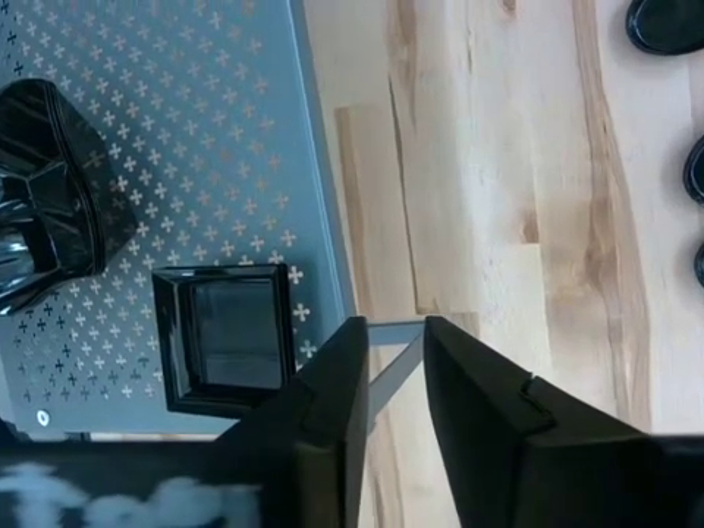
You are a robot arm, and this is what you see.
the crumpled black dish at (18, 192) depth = 24.1 centimetres.
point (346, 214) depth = 35.5 centimetres.
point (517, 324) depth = 31.7 centimetres.
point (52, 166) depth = 23.6 centimetres.
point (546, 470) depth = 5.5 centimetres.
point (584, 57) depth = 28.2 centimetres.
